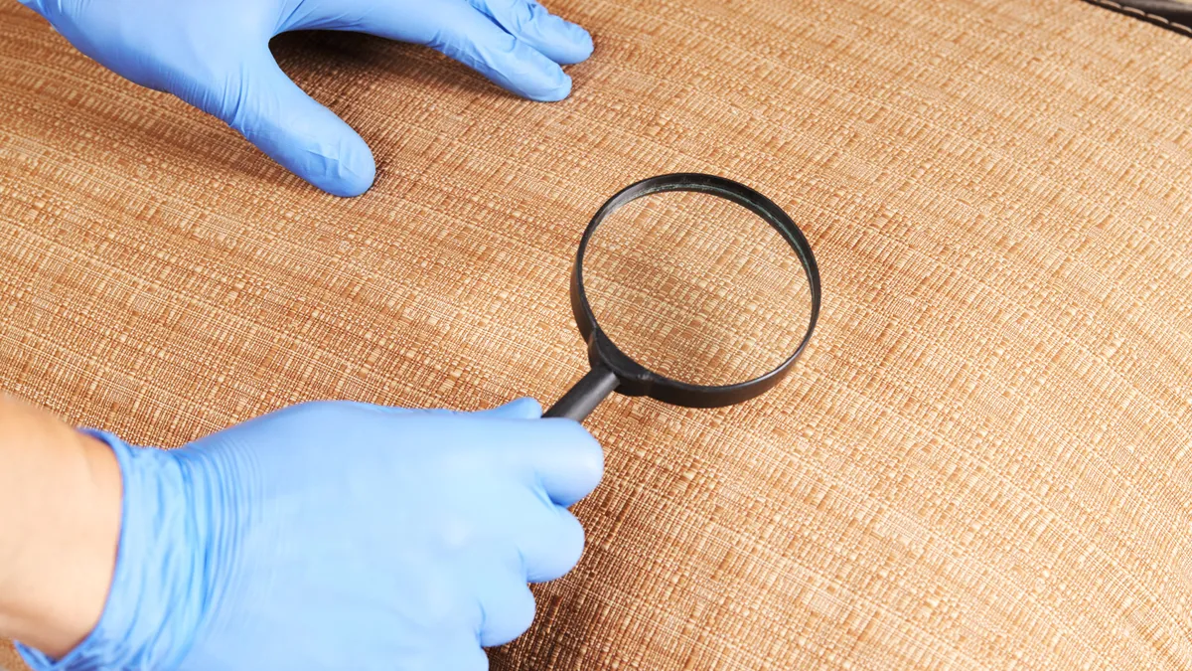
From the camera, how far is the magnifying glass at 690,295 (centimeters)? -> 42.8 centimeters
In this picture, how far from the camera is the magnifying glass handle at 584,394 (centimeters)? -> 39.0 centimeters
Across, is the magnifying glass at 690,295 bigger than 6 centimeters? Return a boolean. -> true
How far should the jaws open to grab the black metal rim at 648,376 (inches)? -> 2.9 inches
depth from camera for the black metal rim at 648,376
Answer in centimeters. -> 38.3 centimeters
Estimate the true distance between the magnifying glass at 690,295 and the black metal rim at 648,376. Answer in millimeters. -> 54 millimeters
